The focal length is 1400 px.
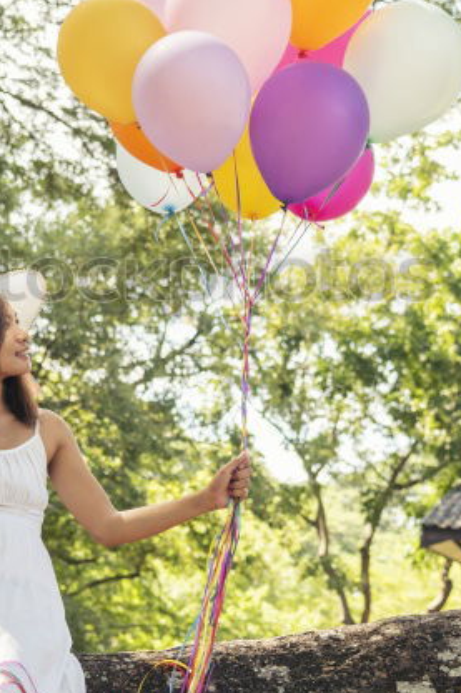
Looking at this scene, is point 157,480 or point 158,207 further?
point 157,480

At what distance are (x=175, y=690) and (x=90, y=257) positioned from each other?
1060 centimetres

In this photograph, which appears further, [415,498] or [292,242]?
[415,498]

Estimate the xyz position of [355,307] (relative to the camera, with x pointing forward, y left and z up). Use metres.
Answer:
(23.16, -2.05, 0.65)

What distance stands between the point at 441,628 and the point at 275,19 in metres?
1.90

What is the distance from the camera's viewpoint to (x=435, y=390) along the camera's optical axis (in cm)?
2389

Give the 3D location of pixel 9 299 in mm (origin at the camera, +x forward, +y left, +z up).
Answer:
(3898, 621, 133)

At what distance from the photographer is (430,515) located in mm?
19506

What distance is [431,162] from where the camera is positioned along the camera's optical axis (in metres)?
18.5

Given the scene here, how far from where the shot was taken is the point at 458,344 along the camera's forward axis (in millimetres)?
24020

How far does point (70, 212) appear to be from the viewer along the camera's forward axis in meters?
14.2

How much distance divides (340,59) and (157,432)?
10.1 metres

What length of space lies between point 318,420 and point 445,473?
235 cm

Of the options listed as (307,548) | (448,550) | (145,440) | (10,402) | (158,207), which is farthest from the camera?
(307,548)

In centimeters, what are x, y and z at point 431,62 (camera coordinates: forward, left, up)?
(448, -64, 91)

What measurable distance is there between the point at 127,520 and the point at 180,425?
13.0m

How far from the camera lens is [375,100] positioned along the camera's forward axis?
451 centimetres

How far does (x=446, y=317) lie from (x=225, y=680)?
20627 millimetres

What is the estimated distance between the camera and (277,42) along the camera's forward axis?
13.8 feet

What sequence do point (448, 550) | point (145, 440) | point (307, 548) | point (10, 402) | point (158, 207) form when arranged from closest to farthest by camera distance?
point (10, 402), point (158, 207), point (145, 440), point (448, 550), point (307, 548)

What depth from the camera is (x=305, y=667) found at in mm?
4131

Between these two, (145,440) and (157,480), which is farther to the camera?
(157,480)

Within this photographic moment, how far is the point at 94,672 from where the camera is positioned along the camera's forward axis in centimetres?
393
